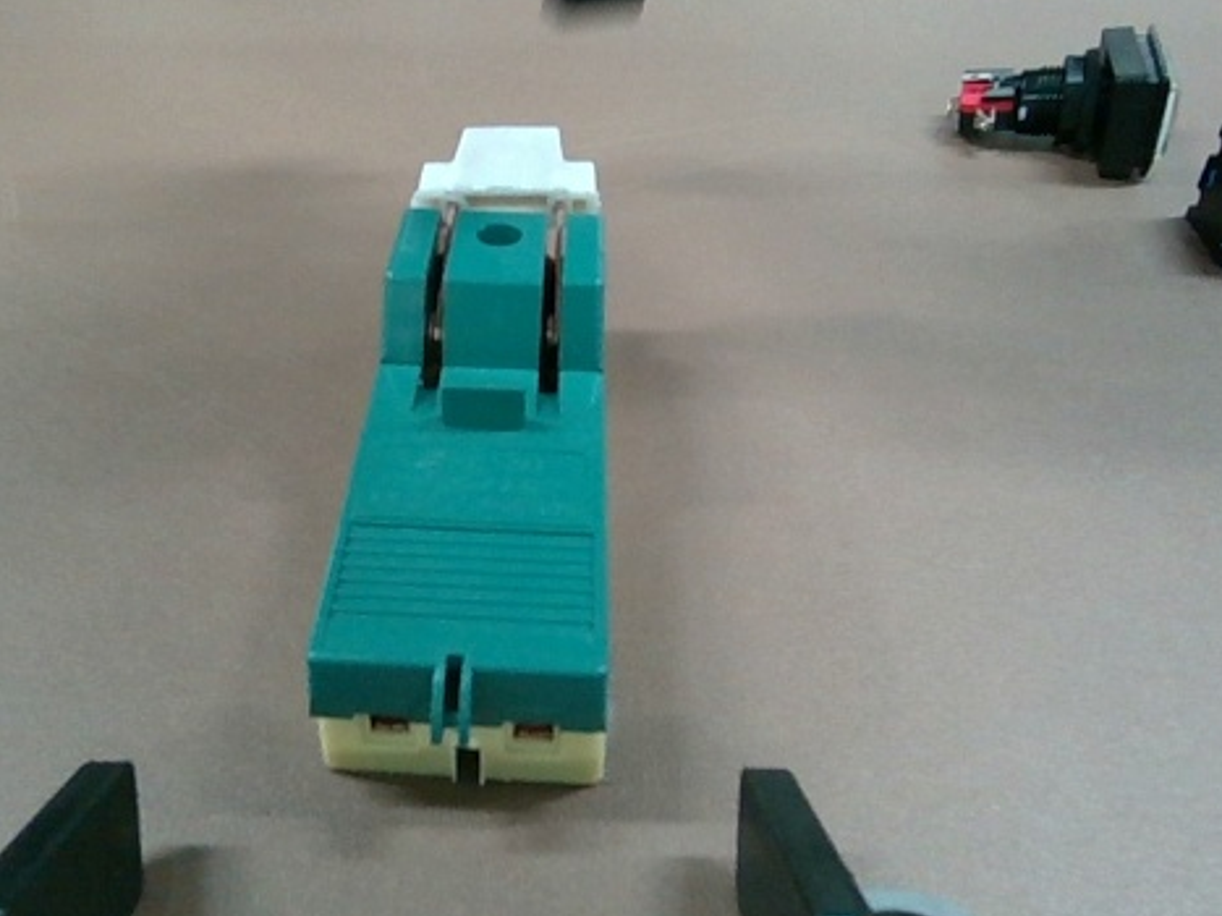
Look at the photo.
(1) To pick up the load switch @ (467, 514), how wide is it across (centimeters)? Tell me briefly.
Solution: From the image, the width of the load switch @ (467, 514) is estimated at 4.3 centimeters.
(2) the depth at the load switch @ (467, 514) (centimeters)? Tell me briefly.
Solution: Seen from the camera, the load switch @ (467, 514) lies at a depth of 16.5 centimeters.
